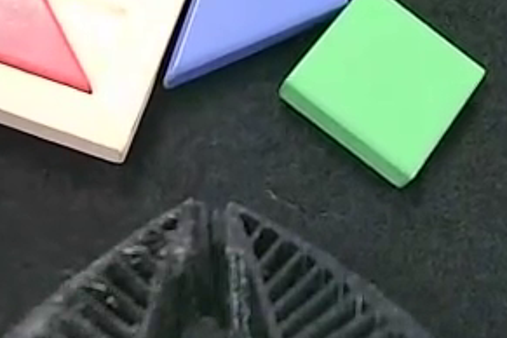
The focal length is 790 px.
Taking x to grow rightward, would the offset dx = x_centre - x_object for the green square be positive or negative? negative
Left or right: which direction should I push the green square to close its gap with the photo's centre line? left
